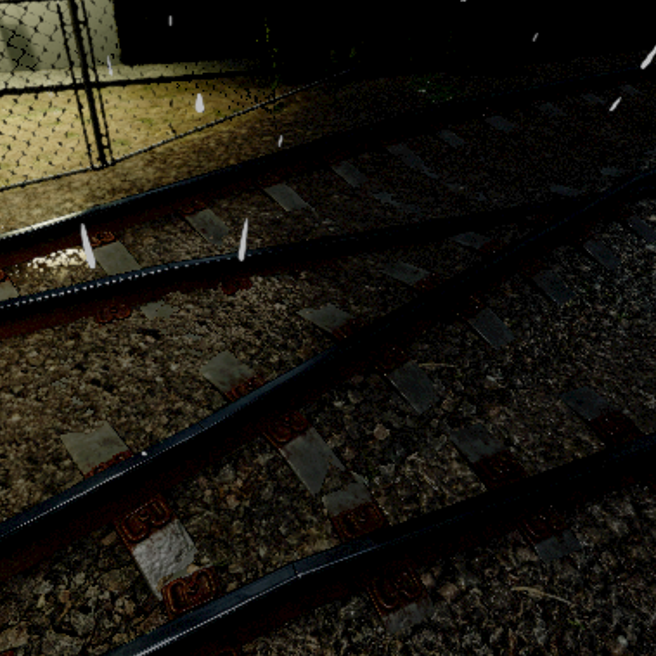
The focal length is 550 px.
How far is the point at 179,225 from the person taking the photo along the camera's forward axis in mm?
4140

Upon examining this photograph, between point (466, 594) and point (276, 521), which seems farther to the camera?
point (276, 521)

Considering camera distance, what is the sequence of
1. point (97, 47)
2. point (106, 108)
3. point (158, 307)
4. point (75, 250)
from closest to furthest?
point (158, 307) < point (75, 250) < point (106, 108) < point (97, 47)

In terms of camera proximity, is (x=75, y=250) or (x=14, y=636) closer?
(x=14, y=636)

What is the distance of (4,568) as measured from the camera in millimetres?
2160

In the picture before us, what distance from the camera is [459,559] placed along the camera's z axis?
2.41 m

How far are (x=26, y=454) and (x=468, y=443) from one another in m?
2.14

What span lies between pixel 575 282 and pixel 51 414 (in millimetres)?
3426

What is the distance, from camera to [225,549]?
2.36 meters

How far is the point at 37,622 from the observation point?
2.09 m

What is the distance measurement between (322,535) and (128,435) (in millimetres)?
1061

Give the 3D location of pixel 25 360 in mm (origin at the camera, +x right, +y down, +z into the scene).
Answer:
(-1674, 173, 3050)

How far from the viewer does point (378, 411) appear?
9.64ft

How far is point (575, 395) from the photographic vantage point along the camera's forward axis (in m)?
3.19

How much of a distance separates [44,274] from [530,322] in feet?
10.5

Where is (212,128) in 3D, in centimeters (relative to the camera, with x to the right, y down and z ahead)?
(-131, -226, 610)

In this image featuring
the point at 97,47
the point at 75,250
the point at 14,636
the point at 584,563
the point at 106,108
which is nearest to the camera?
the point at 14,636

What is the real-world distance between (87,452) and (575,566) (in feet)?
7.32

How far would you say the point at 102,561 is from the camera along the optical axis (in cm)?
227

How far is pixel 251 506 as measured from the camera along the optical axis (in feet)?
8.22

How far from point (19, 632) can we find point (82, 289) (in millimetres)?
1832

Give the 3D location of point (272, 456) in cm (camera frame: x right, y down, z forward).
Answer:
(-27, 60, 266)
